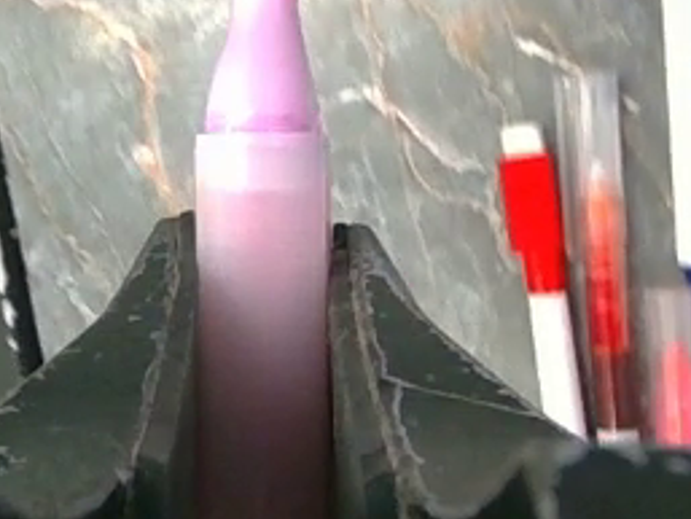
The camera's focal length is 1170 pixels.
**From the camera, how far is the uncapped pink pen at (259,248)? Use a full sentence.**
Measured from the camera, the uncapped pink pen at (259,248) is 0.129 meters away.

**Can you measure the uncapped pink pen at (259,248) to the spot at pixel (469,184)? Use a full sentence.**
distance from the uncapped pink pen at (259,248) to the spot at pixel (469,184) is roughly 0.167 meters

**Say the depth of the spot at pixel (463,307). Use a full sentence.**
The camera is separated from the spot at pixel (463,307) by 0.293 meters.

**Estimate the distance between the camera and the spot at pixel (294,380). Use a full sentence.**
The spot at pixel (294,380) has a depth from the camera of 0.126 meters.

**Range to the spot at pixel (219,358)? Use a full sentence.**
Measured from the camera, the spot at pixel (219,358) is 0.124 meters away.

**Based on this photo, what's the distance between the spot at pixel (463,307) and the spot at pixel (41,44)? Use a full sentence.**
Going straight from the spot at pixel (463,307) to the spot at pixel (41,44) covers 0.138 meters.

